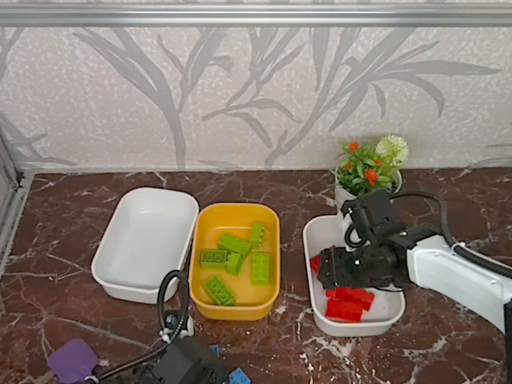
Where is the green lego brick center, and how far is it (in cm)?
(221, 293), 100.2 cm
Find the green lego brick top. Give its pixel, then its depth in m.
(241, 245), 1.082 m
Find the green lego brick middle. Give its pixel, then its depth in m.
(261, 274), 1.033 m
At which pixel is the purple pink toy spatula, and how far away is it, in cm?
(74, 361), 94.1 cm
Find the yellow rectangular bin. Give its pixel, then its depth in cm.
(236, 276), 104.8 cm
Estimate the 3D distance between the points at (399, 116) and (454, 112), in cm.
11.5
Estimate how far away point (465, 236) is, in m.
1.10
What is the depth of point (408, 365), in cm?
94.3
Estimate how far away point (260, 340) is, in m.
0.97
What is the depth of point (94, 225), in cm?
114.0
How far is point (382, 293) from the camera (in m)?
1.03
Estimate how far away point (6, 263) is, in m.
1.08
